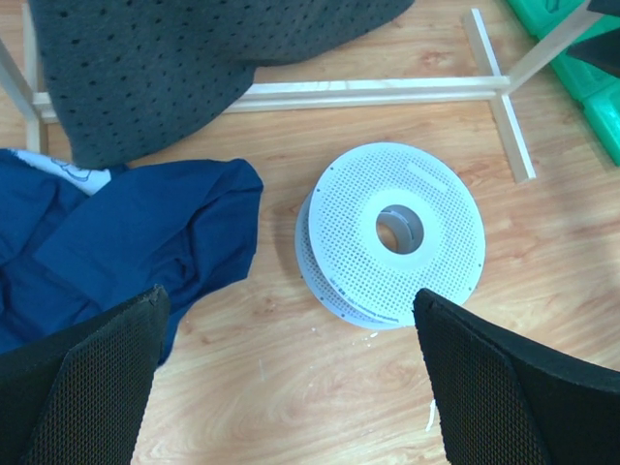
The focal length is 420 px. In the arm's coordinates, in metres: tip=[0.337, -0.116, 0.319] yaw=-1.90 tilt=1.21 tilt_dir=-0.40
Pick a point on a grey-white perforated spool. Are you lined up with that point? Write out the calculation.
Grey-white perforated spool: pixel (387, 184)
Where the gripper would land, going straight down: (231, 346)
Gap right in the image: about 0.149 m
Gap up in the image: about 0.169 m
Image right, in the arm's axes = (cos(yaw), sin(yaw)) = (cos(-1.90), sin(-1.90)) = (-0.323, -0.946)
Image up, in the arm's axes = (-sin(yaw), cos(yaw)) = (0.946, -0.323)
Move = gap right * image right + gap up * image up = 0.149 * (-0.323, -0.946) + 0.169 * (0.946, -0.323) = (0.112, -0.196) m
New position = tip + move = (0.337, -0.116) + (0.112, -0.196) = (0.449, -0.312) m
Distance to move = sqrt(0.112^2 + (-0.196)^2) = 0.226 m
Lined up (within 0.02 m)? 0.226 >= 0.02, so no
